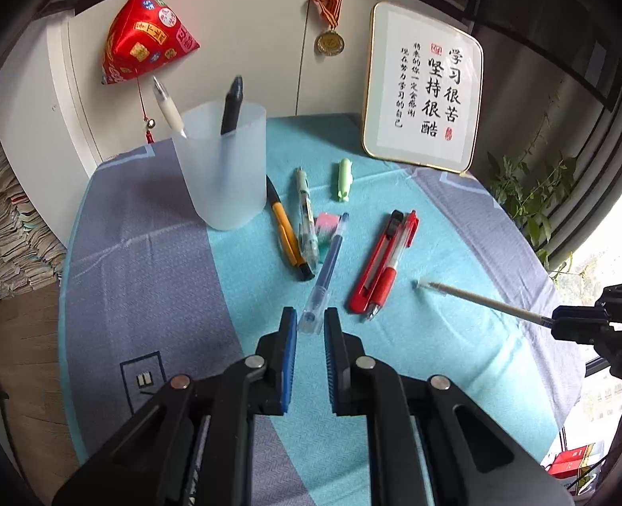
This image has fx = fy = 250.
[request] Identify the one closer to the camera: the spot at (x=367, y=183) or the spot at (x=380, y=288).
[reply] spot at (x=380, y=288)
[request] What depth would a depth sensor at the camera report for the spot at (x=453, y=328)? (Unit: inches) Digits only.
[reply] 7.1
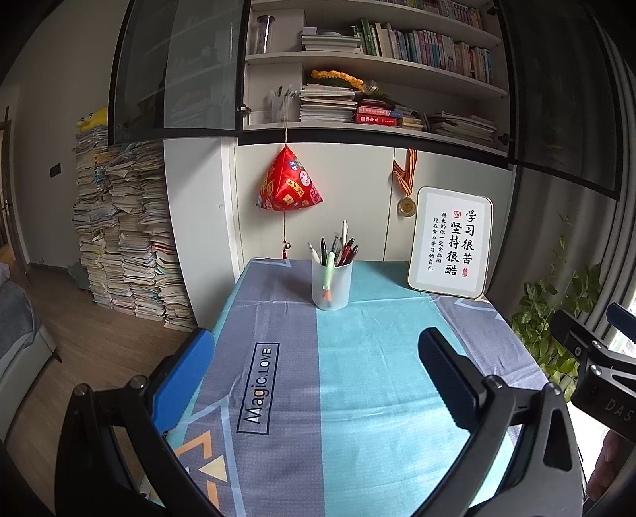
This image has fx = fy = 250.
[request] Identify the one closer to the camera: the spot at (x=356, y=118) or the spot at (x=130, y=360).
[reply] spot at (x=356, y=118)
[request] What depth would a depth sensor at the camera report for the spot at (x=495, y=131)? (Unit: inches) Digits only.
[reply] 28.5
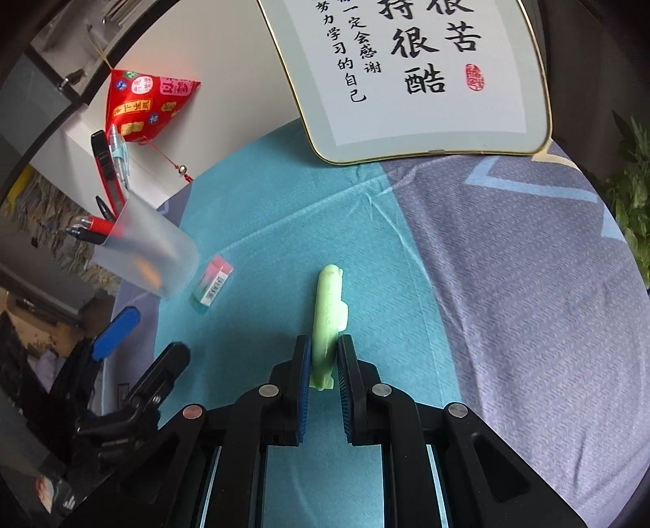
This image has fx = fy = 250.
[request] Identify the one closer to the camera: the spot at (x=427, y=226) or the spot at (x=348, y=236).
[reply] spot at (x=427, y=226)
[request] What depth would a depth sensor at the camera report for the spot at (x=520, y=360)? (Unit: inches) Digits only.
[reply] 3.4
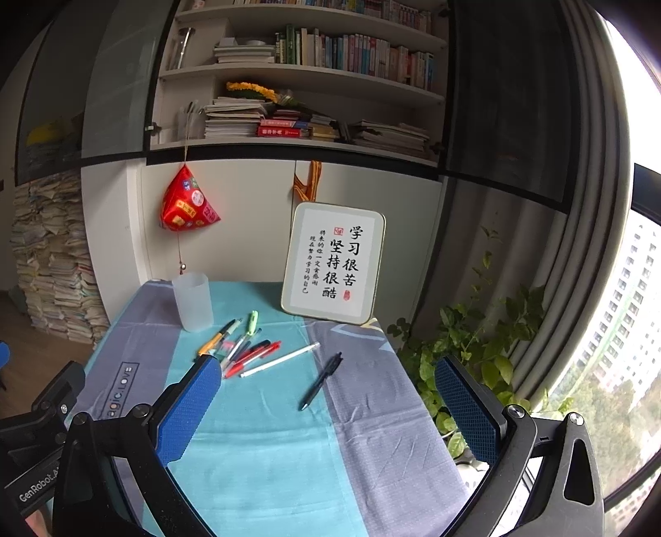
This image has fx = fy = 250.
[request] Identify the one closer to the camera: the spot at (x=427, y=298) or the spot at (x=360, y=200).
[reply] spot at (x=360, y=200)
[request] What depth would a depth sensor at the camera report for the spot at (x=491, y=134)? (Unit: inches) Digits only.
[reply] 22.0
